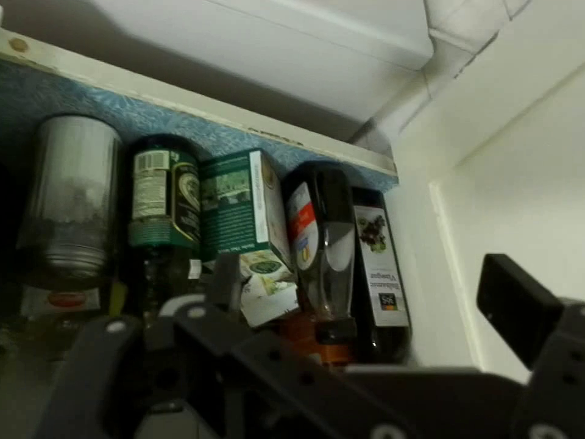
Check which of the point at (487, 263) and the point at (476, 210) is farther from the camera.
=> The point at (476, 210).
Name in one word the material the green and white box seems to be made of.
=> Cardboard
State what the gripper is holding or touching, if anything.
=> The gripper does not clearly appear to be holding anything.
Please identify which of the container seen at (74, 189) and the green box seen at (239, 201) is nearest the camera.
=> The container.
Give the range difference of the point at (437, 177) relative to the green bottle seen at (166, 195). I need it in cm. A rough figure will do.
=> 6 centimeters.
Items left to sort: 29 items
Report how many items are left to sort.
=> There are 29 items left to sort.
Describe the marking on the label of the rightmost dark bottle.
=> The pale label has a picture of dark, grape-like fruit with some writing below it.
